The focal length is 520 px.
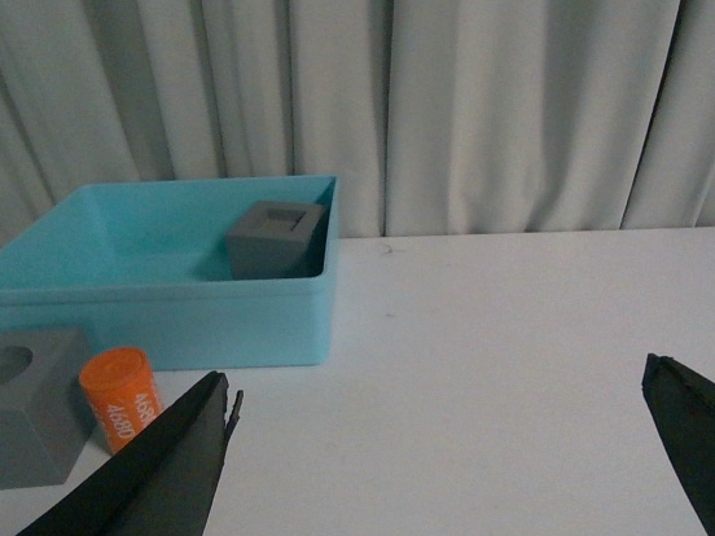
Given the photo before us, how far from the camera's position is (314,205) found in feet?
1.944

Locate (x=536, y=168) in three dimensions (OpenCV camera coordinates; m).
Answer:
(0.229, -0.126, 0.648)

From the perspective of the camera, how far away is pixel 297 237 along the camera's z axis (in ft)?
1.715

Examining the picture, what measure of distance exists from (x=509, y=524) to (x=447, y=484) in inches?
1.96

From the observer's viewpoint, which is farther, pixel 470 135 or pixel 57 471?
pixel 470 135

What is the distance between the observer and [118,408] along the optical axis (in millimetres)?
370

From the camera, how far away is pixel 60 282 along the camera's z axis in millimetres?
562

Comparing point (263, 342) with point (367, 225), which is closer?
point (263, 342)

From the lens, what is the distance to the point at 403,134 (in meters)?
0.602

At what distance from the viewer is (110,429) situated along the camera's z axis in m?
0.381

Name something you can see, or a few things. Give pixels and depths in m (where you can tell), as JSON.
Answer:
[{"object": "cylinder", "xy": [123, 396], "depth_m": 0.367}, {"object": "box", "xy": [180, 317]}]

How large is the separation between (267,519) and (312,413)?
99mm

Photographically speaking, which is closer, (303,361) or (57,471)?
(57,471)

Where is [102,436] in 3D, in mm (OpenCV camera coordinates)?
(-209, 139, 429)

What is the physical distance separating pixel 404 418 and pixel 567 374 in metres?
0.159

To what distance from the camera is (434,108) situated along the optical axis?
0.578m

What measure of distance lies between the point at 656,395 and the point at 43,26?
65.4 cm

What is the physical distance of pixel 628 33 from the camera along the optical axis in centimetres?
52.8
